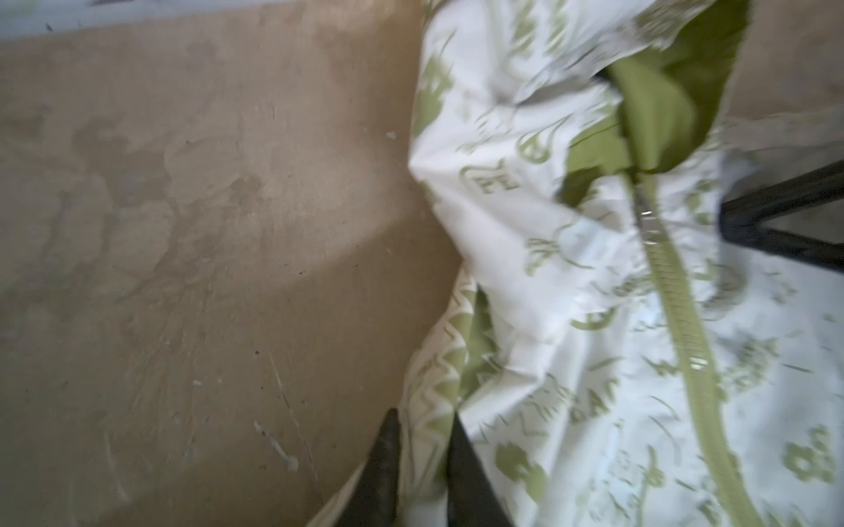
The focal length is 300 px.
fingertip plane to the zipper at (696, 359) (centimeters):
4.9
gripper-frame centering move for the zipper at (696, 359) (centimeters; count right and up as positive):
(13.9, -2.1)
